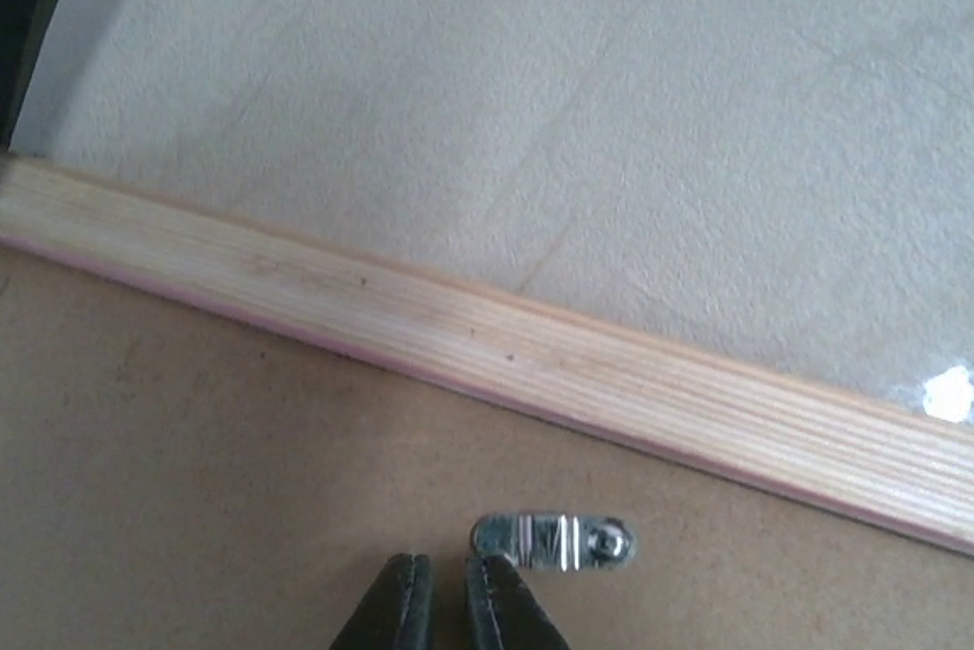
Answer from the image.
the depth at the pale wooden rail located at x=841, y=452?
10.4 cm
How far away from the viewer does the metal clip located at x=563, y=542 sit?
10.6 cm
